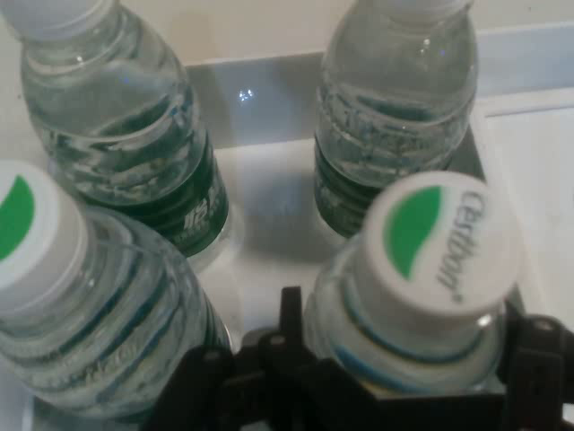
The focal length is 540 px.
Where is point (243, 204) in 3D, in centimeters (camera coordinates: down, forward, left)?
(-0.6, 31.6, 2.6)

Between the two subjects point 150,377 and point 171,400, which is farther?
point 150,377

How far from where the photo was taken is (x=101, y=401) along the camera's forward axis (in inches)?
6.08

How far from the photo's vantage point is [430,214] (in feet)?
0.374

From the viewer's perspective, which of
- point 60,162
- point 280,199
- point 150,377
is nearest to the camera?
point 150,377

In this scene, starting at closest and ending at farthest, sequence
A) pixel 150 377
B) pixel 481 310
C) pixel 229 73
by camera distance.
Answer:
pixel 481 310 → pixel 150 377 → pixel 229 73

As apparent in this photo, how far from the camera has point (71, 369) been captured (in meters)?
0.139

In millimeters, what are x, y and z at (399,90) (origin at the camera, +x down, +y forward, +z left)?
(-41, 179, -37)

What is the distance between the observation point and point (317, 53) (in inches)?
10.74

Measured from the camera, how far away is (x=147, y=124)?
18.5 centimetres

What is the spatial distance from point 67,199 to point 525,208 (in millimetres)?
191

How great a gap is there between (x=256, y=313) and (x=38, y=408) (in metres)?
0.117

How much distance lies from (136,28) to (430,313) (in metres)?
0.127

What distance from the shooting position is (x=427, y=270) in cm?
10.9

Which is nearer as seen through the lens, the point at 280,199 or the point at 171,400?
the point at 171,400

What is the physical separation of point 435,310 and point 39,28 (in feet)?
0.413

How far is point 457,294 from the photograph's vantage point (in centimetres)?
10.7

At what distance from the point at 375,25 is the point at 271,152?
0.555 ft

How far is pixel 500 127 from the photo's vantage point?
0.251 m

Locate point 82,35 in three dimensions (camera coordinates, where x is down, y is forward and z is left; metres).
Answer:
(-0.051, 0.156, 0.058)

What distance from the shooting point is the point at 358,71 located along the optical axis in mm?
180
